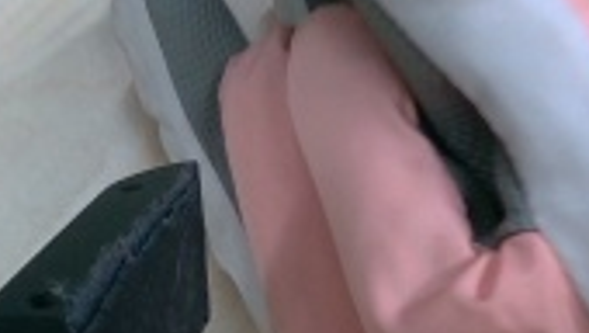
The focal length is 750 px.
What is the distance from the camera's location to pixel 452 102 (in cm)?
9.3

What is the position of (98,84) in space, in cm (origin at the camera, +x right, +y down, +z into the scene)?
(-4.5, -1.9, 18.5)

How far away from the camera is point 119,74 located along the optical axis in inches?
7.37

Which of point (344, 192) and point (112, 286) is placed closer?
point (112, 286)

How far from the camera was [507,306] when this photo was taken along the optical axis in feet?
0.268

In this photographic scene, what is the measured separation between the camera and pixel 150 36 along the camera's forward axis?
0.556 ft

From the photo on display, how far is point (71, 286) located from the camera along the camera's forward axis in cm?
7.1

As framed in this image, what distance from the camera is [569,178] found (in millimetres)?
81

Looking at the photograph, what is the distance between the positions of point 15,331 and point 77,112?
0.393 feet

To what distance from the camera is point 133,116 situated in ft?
0.601

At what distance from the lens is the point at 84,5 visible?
0.638ft

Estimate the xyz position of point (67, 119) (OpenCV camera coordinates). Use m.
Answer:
(-0.051, -0.011, 0.181)

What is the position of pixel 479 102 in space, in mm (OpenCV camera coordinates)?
(21, -7, 83)

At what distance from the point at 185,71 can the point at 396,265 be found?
9.1 cm

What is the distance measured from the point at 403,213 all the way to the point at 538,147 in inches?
0.72

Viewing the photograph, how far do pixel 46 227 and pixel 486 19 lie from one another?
0.386 feet

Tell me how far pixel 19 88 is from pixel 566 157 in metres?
0.138

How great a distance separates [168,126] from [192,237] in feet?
0.238

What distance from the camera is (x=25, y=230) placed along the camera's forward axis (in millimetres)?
168
